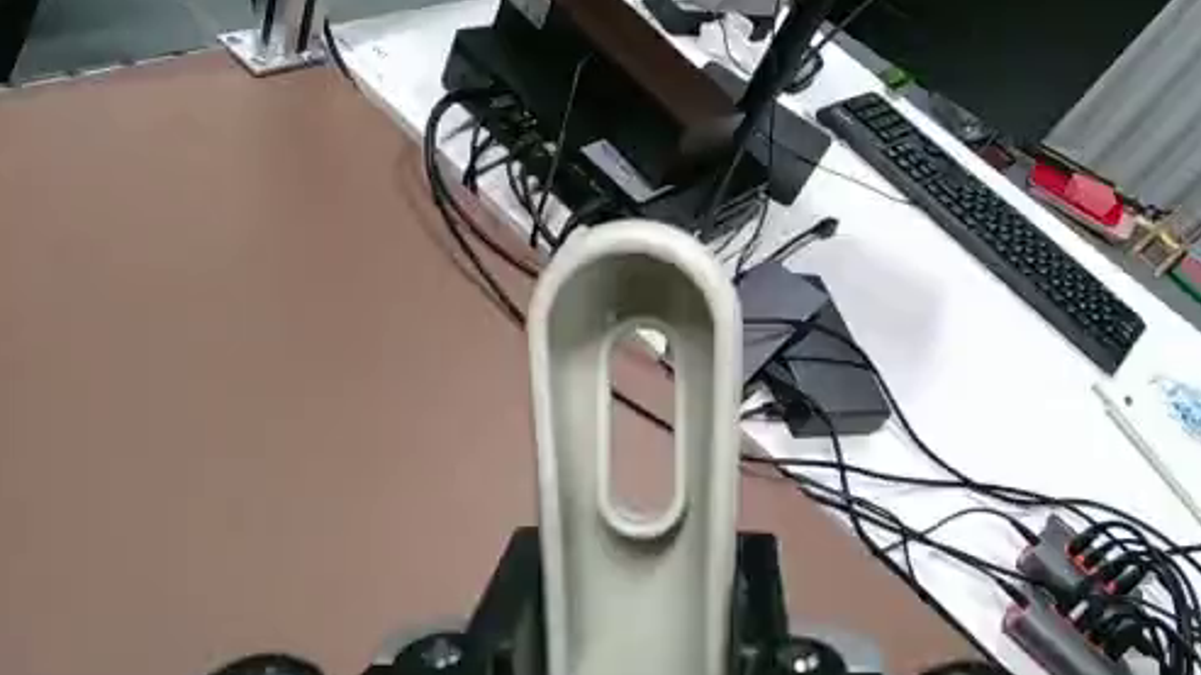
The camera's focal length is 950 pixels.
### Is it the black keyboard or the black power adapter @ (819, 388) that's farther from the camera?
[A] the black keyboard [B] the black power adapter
A

